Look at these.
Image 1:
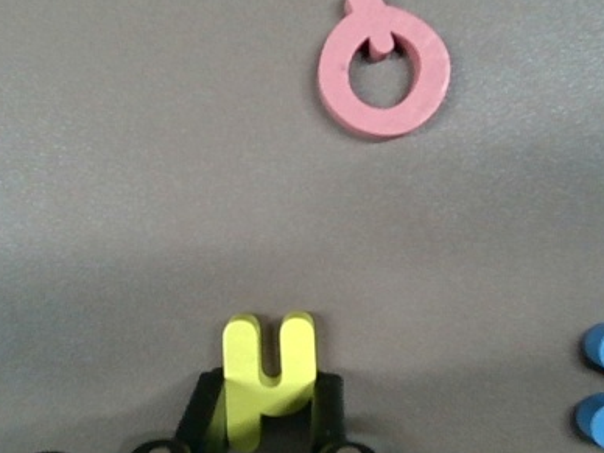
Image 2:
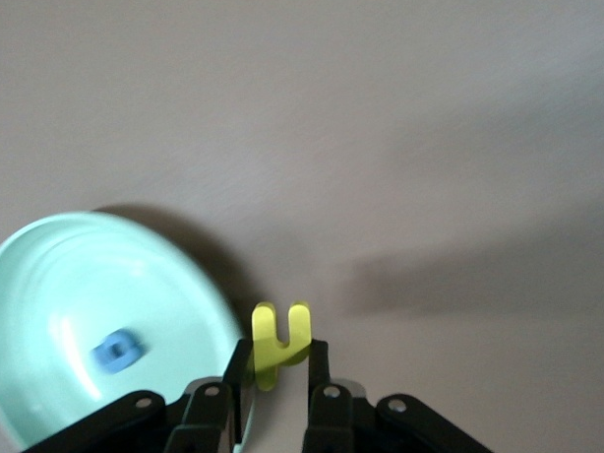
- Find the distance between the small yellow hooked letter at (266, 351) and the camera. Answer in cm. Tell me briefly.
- Roughly 14.7 cm from the viewpoint.
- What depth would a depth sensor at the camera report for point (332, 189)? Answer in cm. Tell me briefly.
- 21.2 cm.
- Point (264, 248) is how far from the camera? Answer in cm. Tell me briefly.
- I'd say 22.7 cm.
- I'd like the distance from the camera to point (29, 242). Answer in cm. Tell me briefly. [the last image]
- It's about 24.2 cm away.
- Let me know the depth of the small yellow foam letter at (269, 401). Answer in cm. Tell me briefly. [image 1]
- That's 14.9 cm.
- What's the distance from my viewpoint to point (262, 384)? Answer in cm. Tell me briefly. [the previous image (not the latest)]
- Estimated at 15.0 cm.
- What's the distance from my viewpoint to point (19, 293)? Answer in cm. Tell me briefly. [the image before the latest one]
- That's 16.1 cm.
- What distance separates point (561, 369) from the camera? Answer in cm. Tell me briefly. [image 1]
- Point (561, 369) sits about 16.0 cm away.
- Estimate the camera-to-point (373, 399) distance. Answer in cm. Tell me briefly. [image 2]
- I'd say 22.7 cm.
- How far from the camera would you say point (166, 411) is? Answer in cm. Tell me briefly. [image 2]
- Depth: 11.2 cm.
